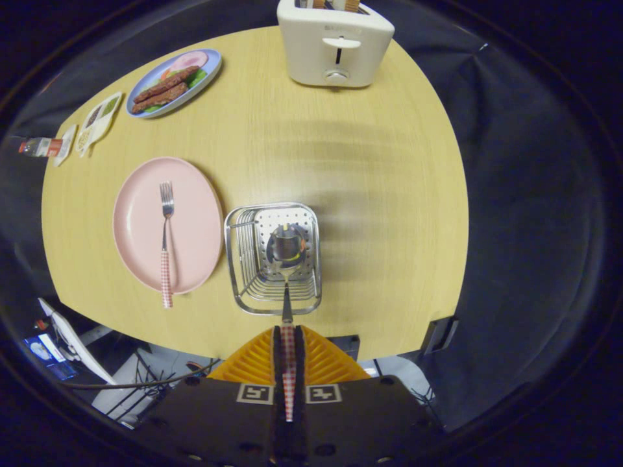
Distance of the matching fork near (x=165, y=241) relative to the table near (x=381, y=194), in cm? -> Roughly 31 centimetres
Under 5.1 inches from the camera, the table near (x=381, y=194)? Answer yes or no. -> No
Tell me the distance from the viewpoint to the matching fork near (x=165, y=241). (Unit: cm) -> Roughly 24 centimetres
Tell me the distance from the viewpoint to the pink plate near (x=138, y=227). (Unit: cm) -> Roughly 24 centimetres
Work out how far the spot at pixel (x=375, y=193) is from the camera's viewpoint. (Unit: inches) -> Roughly 10 inches
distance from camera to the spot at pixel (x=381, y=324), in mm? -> Roughly 272 millimetres
